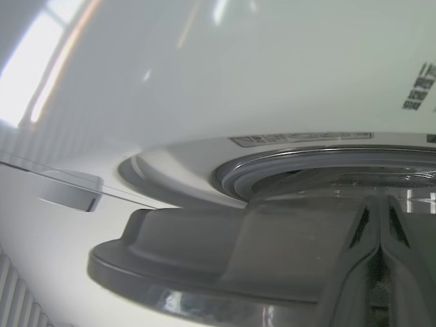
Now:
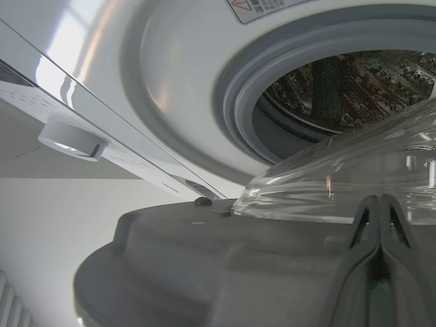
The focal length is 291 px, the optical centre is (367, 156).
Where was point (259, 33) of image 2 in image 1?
[261, 151]
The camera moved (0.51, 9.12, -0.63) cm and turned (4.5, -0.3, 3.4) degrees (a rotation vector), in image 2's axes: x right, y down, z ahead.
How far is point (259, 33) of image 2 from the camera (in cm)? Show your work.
Same point in image 1: (261, 151)
Lens distortion: small
With the camera's turn undone = (261, 151) rotated by (-4.5, 0.3, -3.4) degrees = (263, 180)
Disparity in y = 180 - 33 = 147 px
Pixels from centre = 180 - 156 = 24 px
Depth = (focal length × move down - pixels from centre × move ahead) / disparity = (291 × 9.12 - 24 × (-0.63)) / 147 = (2653.92 - (-15.12)) / 147 = 2669.04 / 147 = 18.2 cm
